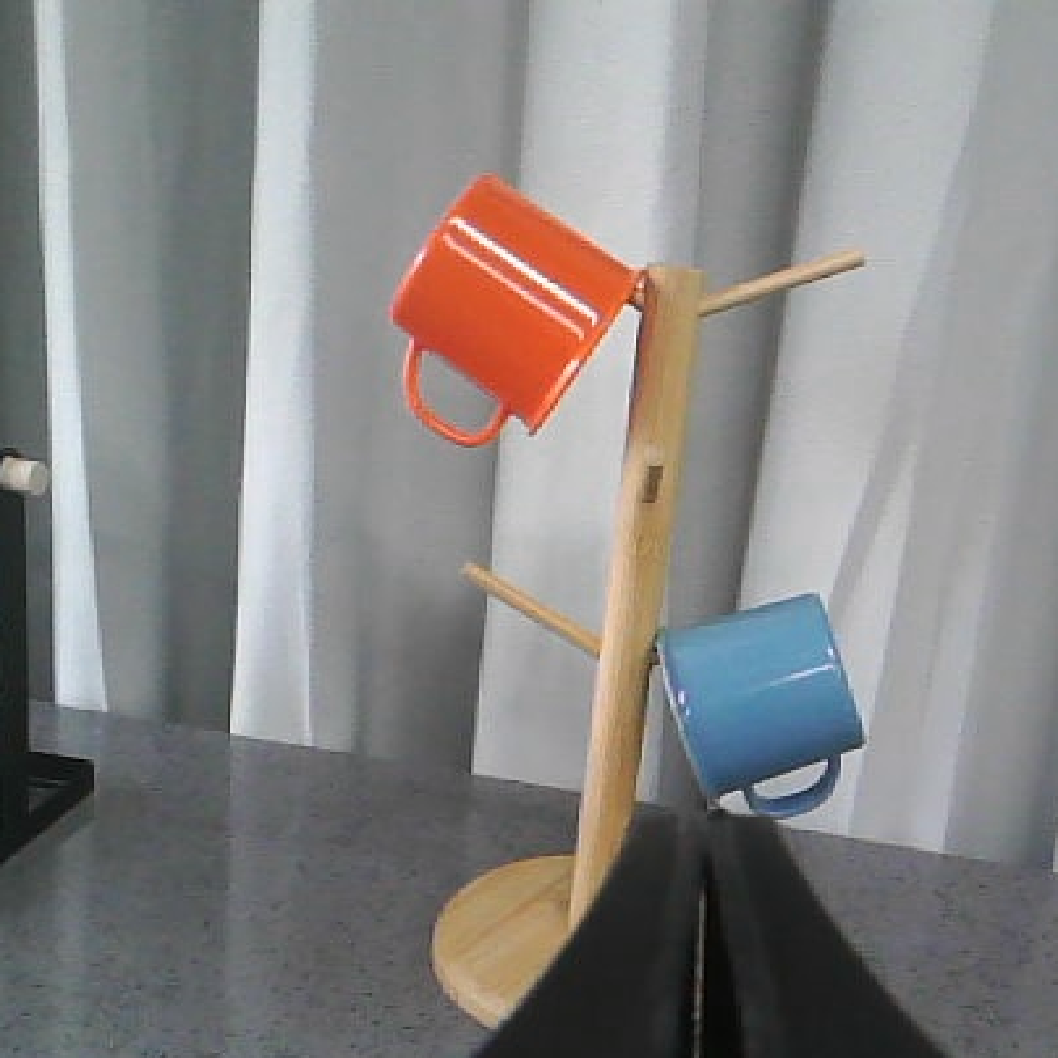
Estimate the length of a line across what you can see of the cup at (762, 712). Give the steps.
Actual span: about 6.7 cm
Edge pixels: (683, 738), (847, 686)
Apparent span = sqrt((847 - 683)^2 + (738 - 686)^2) = 172 px
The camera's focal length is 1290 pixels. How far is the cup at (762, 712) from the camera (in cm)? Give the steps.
Depth = focal length * actual span / apparent span = 1290 * 6.7 / 172 = 50.2 cm
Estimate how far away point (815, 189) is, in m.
0.607
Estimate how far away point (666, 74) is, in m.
0.574
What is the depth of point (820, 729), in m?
0.501
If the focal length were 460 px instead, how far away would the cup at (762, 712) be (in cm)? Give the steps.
Depth = focal length * actual span / apparent span = 460 * 6.7 / 172 = 17.9 cm
